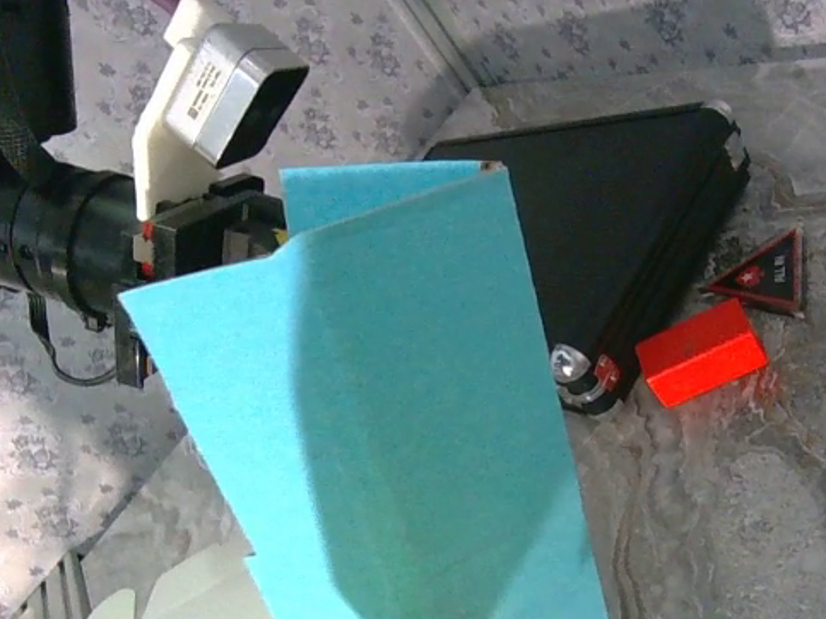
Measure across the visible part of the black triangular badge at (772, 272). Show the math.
Actual size: about 4.4 cm
Endpoints: (724, 272), (802, 272)
Apparent size = 802 - 724 = 78 px
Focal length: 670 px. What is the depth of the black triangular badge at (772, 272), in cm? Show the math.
Distance = focal length * actual size / apparent size = 670 * 4.4 / 78 = 37.8 cm
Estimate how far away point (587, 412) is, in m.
0.387
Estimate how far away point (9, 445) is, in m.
0.680
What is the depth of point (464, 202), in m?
0.079
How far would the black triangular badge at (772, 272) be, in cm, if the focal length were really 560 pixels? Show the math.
Distance = focal length * actual size / apparent size = 560 * 4.4 / 78 = 31.6 cm
